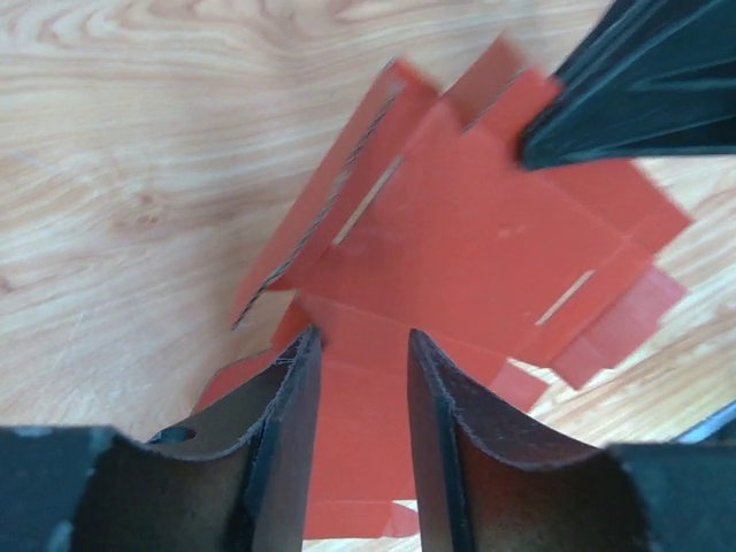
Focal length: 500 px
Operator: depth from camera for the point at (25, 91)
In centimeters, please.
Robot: around 24.6 cm
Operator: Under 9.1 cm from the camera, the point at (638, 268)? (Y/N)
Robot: N
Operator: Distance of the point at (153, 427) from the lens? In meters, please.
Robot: around 0.260 m
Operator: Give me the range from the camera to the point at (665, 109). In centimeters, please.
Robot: around 15.0 cm
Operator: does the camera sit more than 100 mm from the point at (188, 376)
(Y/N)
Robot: Y
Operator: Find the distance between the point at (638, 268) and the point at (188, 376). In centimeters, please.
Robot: around 22.5 cm
